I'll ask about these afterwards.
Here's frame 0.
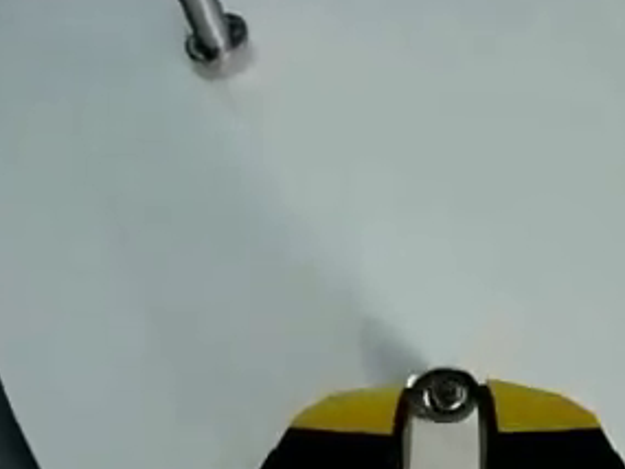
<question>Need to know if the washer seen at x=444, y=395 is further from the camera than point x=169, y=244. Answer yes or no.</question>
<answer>no</answer>
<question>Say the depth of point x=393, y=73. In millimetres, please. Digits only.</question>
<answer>224</answer>
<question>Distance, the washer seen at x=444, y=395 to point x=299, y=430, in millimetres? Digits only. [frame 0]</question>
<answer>46</answer>
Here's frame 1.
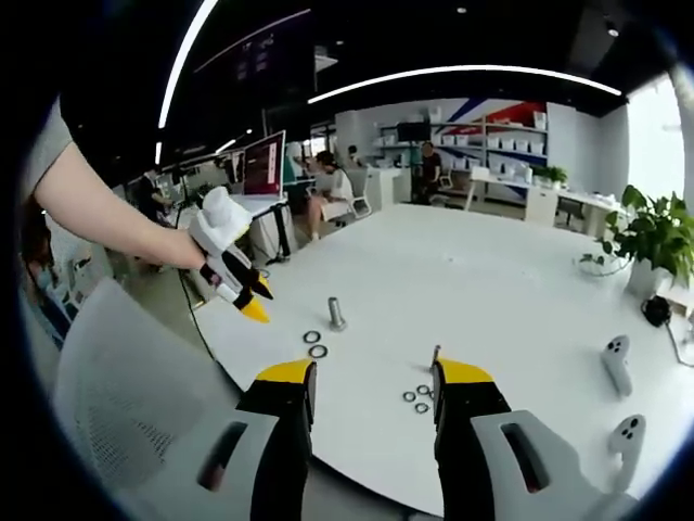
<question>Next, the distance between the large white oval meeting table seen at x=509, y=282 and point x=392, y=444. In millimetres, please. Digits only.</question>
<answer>468</answer>
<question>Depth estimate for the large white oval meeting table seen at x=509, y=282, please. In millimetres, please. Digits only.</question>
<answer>498</answer>
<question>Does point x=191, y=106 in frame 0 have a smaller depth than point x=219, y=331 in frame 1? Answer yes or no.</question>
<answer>yes</answer>
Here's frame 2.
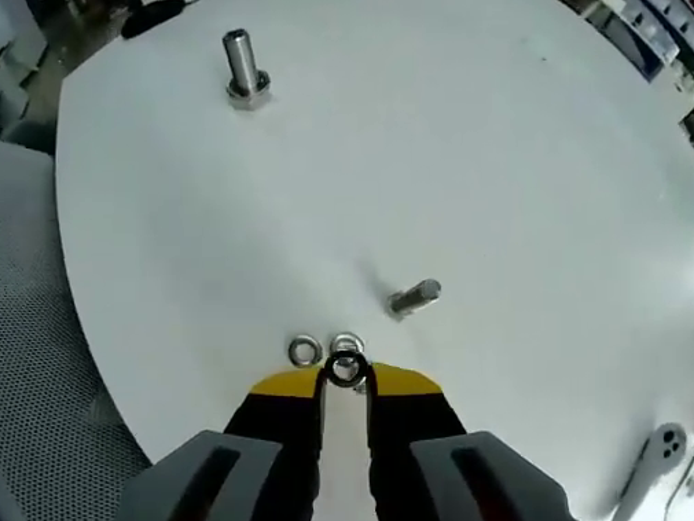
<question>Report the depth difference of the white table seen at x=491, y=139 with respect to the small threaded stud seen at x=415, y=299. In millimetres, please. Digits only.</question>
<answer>82</answer>
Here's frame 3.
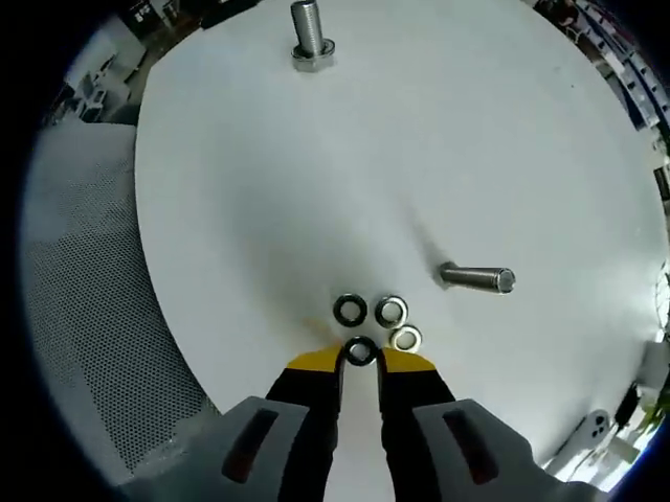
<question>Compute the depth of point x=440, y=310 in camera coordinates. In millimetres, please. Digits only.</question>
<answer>121</answer>
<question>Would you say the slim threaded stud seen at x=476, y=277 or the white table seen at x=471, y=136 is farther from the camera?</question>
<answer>white table</answer>
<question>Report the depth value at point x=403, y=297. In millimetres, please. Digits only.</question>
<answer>122</answer>
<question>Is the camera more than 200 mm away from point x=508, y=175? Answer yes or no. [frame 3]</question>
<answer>no</answer>
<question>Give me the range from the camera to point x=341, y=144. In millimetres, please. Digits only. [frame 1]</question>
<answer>5988</answer>
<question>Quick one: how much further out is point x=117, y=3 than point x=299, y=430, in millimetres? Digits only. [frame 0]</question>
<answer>199</answer>
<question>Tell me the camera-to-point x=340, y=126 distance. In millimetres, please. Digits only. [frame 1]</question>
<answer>5763</answer>
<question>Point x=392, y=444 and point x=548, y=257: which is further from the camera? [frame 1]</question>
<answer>point x=548, y=257</answer>
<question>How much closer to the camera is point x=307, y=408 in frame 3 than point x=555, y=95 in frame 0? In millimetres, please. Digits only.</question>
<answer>146</answer>
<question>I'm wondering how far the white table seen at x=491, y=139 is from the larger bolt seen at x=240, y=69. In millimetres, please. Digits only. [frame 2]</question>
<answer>203</answer>
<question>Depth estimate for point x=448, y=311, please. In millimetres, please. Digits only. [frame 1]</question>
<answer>436</answer>
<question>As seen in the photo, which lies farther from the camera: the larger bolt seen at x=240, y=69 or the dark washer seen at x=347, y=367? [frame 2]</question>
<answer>larger bolt</answer>
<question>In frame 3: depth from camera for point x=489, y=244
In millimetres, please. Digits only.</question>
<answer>123</answer>
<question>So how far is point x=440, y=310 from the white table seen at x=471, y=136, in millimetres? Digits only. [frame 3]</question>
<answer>123</answer>
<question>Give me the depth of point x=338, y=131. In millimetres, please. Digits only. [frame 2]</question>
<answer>197</answer>
